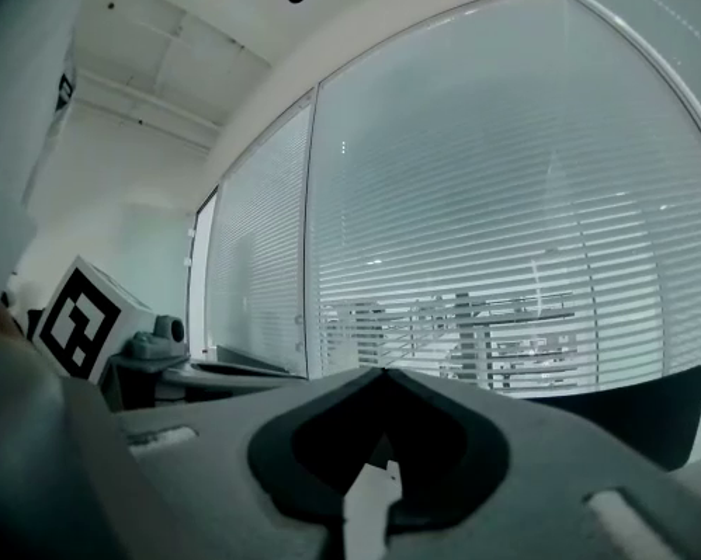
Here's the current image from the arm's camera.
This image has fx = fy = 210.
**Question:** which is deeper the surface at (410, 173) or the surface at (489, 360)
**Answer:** the surface at (410, 173)

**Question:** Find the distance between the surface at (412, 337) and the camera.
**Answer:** 450 mm

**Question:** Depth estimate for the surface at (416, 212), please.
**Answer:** 462 mm

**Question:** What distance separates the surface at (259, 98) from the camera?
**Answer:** 1334 mm

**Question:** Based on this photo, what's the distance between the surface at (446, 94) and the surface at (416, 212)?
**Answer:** 364 mm

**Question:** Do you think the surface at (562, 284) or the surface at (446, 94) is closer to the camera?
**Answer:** the surface at (562, 284)

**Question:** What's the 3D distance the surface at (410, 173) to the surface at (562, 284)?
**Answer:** 419 mm

